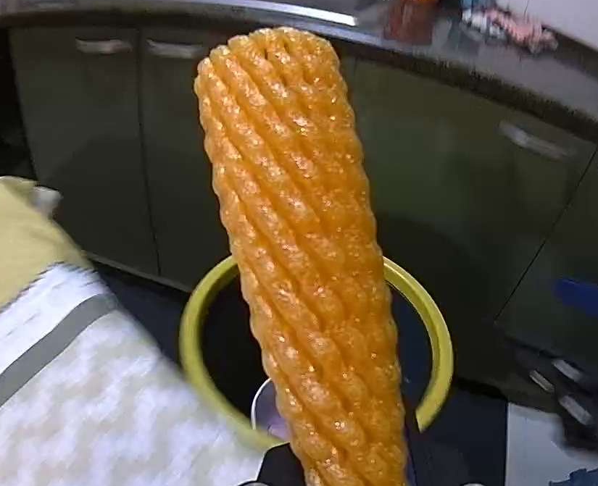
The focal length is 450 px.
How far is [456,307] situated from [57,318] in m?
0.804

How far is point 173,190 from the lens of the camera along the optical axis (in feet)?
3.130

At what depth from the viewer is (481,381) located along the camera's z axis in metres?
1.049

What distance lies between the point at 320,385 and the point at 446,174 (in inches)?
27.77

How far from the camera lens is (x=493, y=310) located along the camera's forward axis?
878 millimetres

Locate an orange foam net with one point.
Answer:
(312,334)

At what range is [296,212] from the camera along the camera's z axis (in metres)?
0.077

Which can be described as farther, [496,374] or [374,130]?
[496,374]

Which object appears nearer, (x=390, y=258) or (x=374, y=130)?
(x=374, y=130)

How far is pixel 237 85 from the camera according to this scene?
0.262 ft

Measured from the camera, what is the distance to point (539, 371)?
0.575 feet

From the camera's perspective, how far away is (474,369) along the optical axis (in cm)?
102.0

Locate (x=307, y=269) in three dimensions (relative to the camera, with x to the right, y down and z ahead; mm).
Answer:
(1, 5, 77)

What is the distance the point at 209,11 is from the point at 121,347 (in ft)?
1.963

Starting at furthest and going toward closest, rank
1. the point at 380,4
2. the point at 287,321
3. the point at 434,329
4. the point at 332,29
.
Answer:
the point at 380,4, the point at 332,29, the point at 434,329, the point at 287,321

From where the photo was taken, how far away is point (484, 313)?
893mm

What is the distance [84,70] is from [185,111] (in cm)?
26.4

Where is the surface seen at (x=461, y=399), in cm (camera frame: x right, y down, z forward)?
(43.0, 41.4, 108.4)
